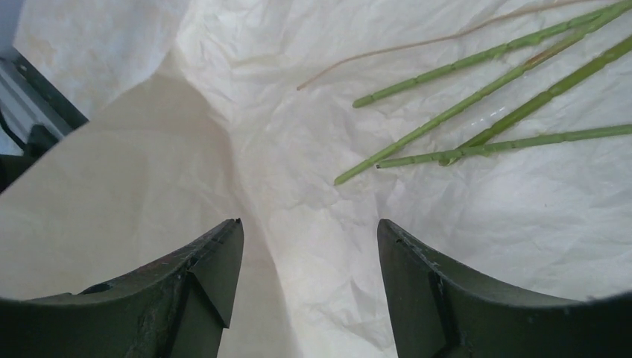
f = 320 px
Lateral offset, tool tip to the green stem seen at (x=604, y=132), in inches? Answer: Right by 6 inches.
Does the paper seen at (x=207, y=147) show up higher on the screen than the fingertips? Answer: Yes.
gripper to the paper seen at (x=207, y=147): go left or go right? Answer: Left.
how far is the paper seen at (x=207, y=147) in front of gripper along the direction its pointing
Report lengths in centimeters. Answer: 12 centimeters.
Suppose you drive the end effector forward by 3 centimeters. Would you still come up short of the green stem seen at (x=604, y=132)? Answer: Yes.
